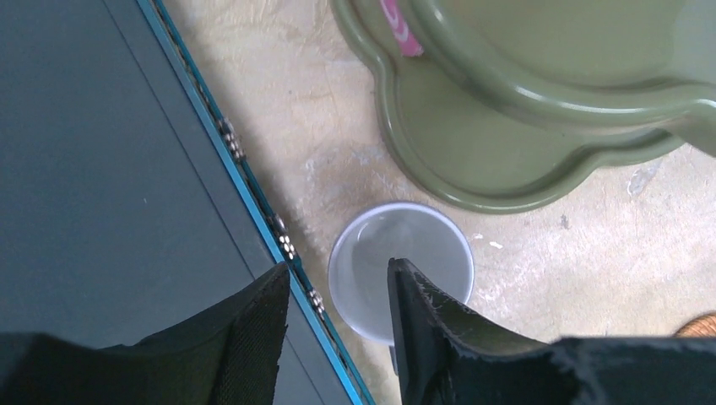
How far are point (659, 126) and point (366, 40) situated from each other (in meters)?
0.169

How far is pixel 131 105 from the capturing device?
20.1cm

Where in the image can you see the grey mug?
(405,253)

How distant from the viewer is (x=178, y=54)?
20.8 centimetres

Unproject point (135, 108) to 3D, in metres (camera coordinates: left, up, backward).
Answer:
(0.128, 0.055, -0.201)

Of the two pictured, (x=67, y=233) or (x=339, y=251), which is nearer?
(x=339, y=251)

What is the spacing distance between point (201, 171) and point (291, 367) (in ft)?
0.415

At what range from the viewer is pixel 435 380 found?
0.069 meters

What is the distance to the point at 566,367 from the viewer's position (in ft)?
0.107

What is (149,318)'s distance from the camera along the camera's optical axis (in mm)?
210

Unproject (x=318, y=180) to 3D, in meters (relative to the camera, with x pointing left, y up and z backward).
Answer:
(0.031, 0.017, -0.251)

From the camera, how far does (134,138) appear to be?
0.664ft

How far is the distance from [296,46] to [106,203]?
0.152 meters

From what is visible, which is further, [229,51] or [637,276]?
[637,276]

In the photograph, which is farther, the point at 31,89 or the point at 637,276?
the point at 637,276

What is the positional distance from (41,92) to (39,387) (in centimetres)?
23.3

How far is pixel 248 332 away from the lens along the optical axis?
90mm

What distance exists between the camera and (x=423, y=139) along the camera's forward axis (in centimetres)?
24.5
